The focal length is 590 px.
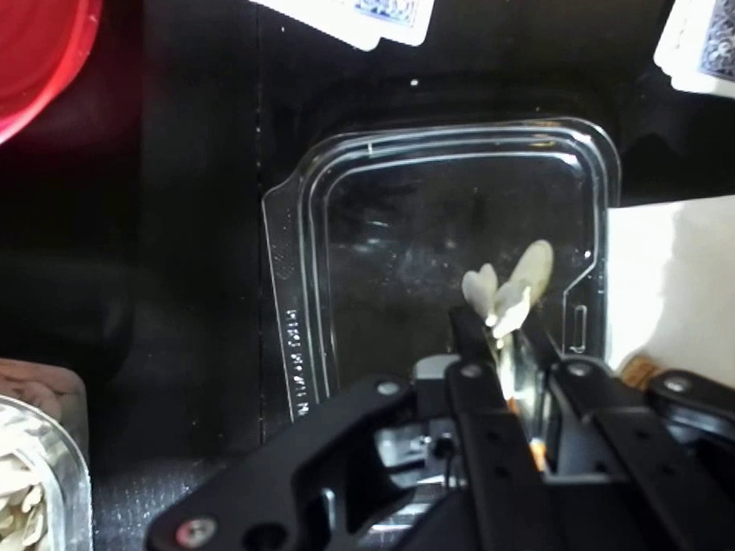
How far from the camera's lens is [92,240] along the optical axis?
229 millimetres

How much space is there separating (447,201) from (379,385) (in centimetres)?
12.6

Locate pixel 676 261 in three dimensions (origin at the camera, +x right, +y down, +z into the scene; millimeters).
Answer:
(128, -6, 240)

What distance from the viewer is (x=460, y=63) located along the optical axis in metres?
0.22

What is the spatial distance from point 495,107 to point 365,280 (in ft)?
0.28

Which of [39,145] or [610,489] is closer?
[610,489]

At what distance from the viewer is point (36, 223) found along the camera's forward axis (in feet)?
0.74

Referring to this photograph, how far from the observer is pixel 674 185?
235mm

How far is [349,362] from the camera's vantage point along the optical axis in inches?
9.86

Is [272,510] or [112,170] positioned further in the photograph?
[112,170]

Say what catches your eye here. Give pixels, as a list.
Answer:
- clear plastic lid [426,202]
- longer seed [536,264]

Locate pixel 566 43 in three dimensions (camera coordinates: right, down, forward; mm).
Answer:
(74, -86, 217)

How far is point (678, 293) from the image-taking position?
0.24m

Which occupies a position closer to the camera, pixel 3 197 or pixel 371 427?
pixel 371 427

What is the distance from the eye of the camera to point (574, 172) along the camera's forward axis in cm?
22.9

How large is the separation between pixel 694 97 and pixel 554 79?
0.187ft

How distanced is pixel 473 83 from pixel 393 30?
0.117 feet

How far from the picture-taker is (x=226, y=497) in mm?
90
